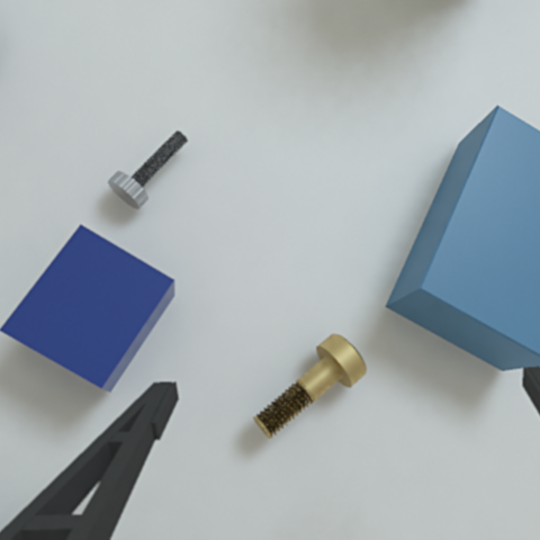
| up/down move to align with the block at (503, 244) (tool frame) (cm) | up 1.7 |
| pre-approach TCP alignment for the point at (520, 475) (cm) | right 6.9; down 7.2 |
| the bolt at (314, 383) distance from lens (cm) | 19.5 |
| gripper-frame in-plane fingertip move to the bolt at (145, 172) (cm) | left 7.2; up 4.1 |
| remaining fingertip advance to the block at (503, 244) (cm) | 6.8 |
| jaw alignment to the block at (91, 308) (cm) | left 7.8; up 0.8 |
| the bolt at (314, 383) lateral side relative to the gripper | left |
